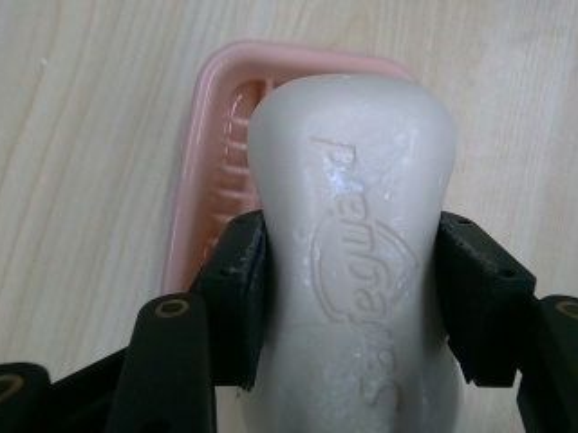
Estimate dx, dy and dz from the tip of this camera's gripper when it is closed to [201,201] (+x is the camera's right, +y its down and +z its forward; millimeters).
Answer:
(-49, -13, 34)

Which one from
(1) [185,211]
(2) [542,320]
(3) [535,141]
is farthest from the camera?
(3) [535,141]

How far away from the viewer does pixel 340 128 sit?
7.6cm

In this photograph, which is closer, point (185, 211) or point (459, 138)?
point (185, 211)

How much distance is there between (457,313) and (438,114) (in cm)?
4.0

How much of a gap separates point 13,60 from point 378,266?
0.20 meters

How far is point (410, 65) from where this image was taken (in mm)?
171

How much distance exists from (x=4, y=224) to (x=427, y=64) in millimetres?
199

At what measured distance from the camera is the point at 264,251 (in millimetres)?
84

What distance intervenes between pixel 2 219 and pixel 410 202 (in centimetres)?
18.1

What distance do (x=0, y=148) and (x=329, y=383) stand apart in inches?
7.26

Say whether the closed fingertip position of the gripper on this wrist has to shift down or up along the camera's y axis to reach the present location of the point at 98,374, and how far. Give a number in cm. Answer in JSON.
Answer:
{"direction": "down", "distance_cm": 1.8}

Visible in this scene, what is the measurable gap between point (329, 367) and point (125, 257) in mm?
131

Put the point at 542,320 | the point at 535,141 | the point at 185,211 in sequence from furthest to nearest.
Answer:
the point at 535,141 → the point at 185,211 → the point at 542,320

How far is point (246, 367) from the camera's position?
0.07 m

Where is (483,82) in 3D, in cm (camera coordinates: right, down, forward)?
(8.7, -6.0, 16.9)

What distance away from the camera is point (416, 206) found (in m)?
0.08

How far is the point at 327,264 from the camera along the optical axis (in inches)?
2.88

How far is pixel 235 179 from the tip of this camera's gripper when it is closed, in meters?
0.06

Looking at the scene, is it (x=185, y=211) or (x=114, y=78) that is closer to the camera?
(x=185, y=211)

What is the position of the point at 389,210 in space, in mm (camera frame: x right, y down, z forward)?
(19, -1, 74)

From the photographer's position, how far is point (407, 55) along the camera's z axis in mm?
172

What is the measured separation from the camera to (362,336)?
7.0 cm

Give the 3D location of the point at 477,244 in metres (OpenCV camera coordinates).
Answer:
(0.037, 0.006, 0.075)

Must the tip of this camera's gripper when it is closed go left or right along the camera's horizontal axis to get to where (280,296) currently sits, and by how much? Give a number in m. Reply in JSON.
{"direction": "left", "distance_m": 0.019}

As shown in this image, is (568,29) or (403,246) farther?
(568,29)

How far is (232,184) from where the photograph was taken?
0.516 feet
